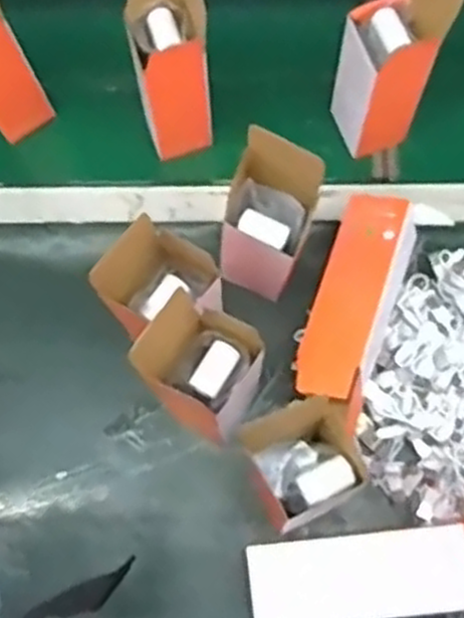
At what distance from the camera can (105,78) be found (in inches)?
33.84

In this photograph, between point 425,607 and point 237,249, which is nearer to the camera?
point 425,607

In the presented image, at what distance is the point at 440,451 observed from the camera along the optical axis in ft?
2.349

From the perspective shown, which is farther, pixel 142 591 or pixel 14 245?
pixel 14 245

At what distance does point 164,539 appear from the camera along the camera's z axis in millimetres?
725

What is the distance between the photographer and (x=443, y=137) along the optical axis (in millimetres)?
849

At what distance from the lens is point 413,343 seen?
2.434ft

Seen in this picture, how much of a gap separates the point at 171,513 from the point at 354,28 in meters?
0.458

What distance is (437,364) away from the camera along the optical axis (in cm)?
73.7

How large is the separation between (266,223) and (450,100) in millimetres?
321

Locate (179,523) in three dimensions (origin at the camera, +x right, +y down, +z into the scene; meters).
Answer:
(-0.047, 0.191, 0.727)

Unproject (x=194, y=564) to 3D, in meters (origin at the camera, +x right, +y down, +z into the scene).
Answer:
(-0.033, 0.224, 0.718)

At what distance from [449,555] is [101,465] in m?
0.315

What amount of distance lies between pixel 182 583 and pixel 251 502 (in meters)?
0.091

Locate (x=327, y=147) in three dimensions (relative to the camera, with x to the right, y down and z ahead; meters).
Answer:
(0.101, -0.170, 0.828)

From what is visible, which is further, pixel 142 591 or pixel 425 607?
pixel 142 591

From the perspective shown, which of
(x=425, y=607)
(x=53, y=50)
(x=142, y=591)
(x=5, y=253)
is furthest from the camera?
(x=53, y=50)

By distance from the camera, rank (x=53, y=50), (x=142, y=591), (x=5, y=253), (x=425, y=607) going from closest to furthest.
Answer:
(x=425, y=607) < (x=142, y=591) < (x=5, y=253) < (x=53, y=50)

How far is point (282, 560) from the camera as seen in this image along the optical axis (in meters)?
0.669

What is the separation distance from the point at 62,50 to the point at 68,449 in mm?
442

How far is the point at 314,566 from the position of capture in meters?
0.665

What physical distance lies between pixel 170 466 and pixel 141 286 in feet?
0.622

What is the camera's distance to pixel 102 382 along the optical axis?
77.4 centimetres
